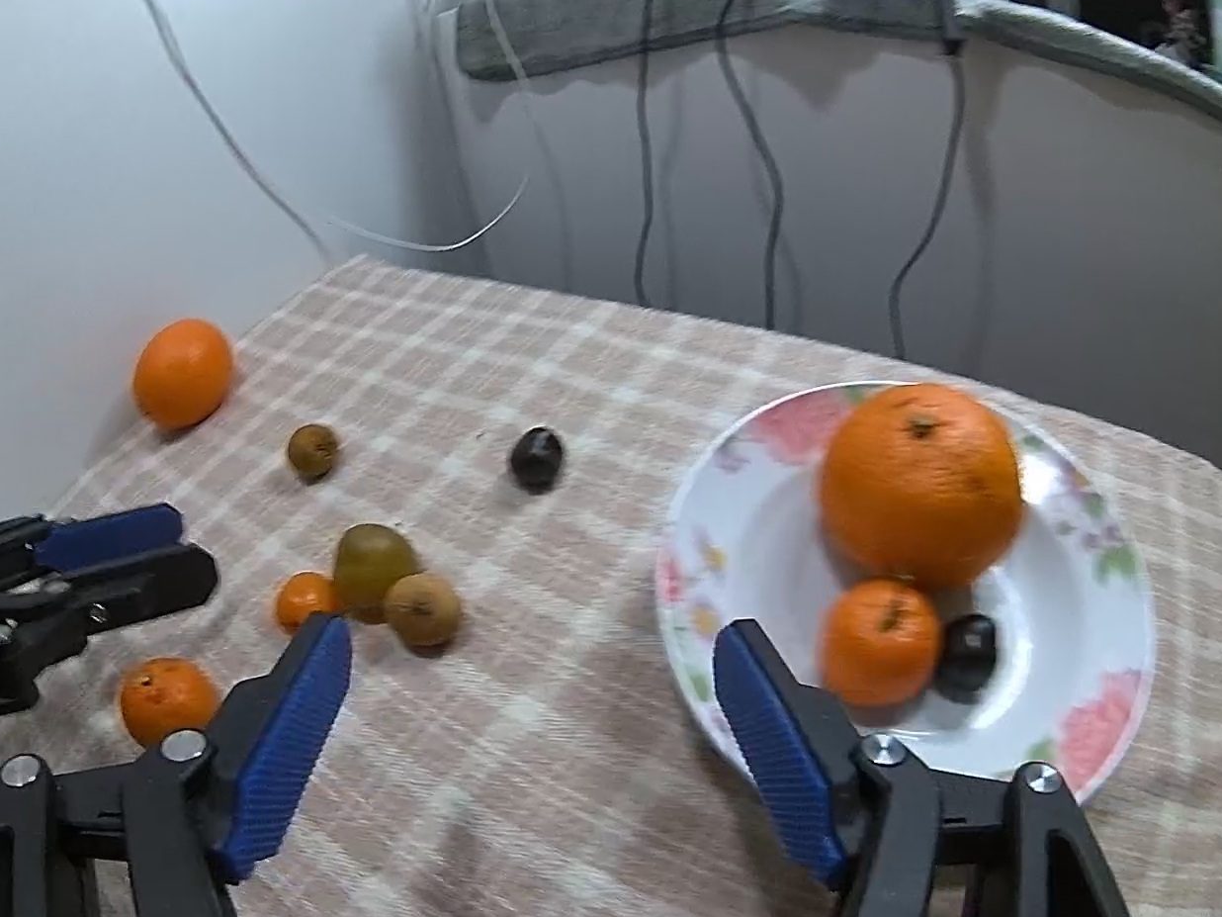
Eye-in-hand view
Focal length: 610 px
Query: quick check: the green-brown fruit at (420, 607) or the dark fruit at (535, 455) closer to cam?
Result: the green-brown fruit
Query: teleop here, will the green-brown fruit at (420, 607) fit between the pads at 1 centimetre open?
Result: no
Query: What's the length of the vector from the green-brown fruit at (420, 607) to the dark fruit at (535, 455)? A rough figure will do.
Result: 8 centimetres
